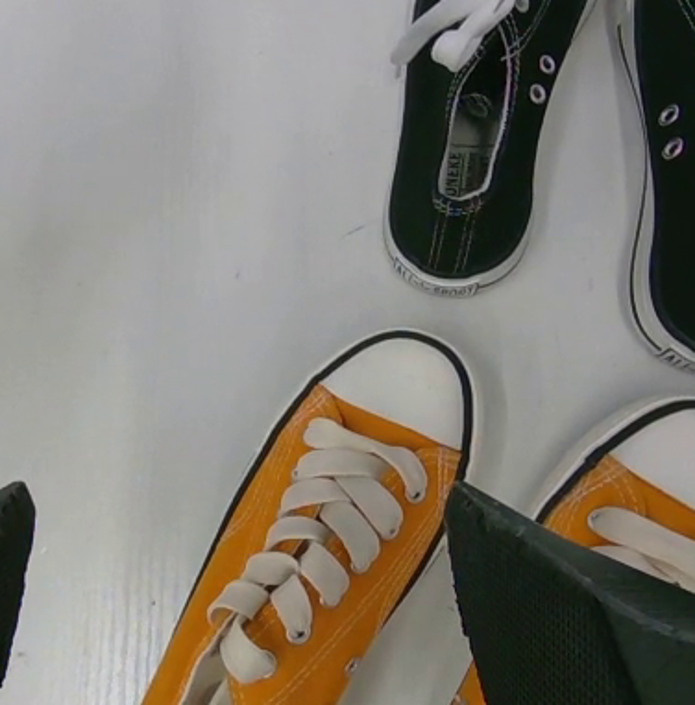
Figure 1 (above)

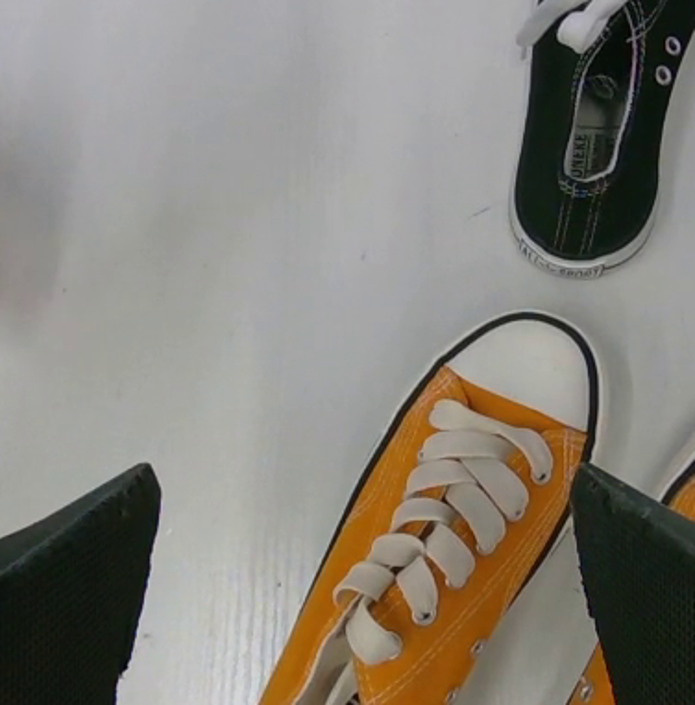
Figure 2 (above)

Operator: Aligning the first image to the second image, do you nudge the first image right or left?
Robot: right
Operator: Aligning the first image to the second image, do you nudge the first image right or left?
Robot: right
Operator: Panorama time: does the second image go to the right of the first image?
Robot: no
